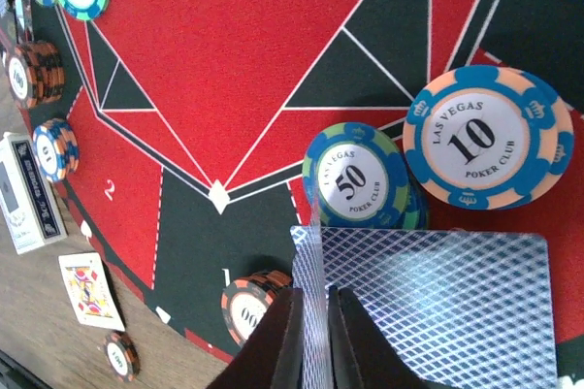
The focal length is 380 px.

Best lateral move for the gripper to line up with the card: left.
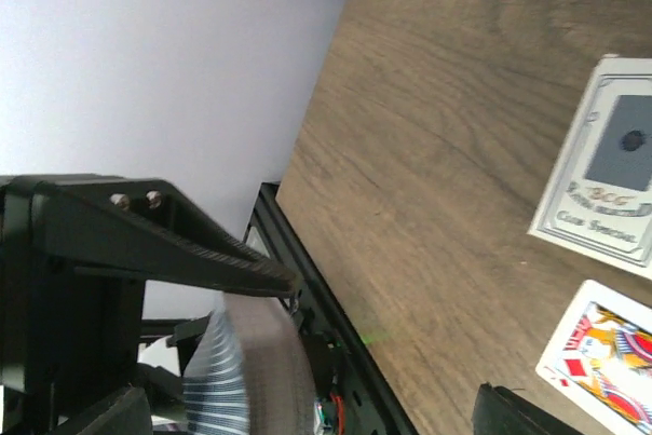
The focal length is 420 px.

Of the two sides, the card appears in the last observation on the right.
